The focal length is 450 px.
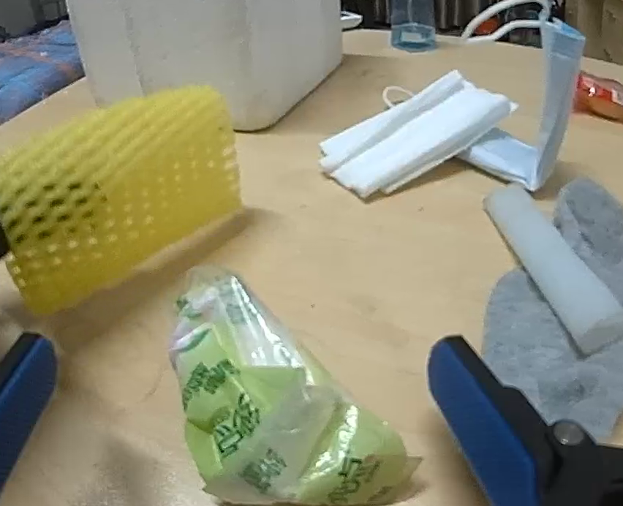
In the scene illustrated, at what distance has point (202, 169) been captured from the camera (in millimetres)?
173

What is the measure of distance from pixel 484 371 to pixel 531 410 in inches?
0.64

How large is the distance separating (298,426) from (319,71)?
31.1 cm

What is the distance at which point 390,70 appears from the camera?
1.237 ft

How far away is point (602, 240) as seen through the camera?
0.164 metres

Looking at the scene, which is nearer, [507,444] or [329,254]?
[507,444]

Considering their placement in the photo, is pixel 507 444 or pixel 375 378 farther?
pixel 375 378

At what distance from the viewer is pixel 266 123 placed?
0.955 ft

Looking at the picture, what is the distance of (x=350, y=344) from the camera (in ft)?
0.517

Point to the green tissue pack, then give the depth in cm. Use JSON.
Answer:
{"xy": [283, 412], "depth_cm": 10.1}

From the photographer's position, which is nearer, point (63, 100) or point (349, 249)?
point (349, 249)

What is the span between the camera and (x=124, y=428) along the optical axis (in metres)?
0.131

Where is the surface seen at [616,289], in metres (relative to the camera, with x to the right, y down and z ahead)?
(0.124, 0.018, 0.150)

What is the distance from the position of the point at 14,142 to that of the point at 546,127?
0.407 metres

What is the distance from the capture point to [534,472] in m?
0.067

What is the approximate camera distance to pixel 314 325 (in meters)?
0.166

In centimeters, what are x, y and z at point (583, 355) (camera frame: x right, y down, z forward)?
(9.1, 3.5, 12.7)

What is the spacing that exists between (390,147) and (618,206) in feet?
0.408
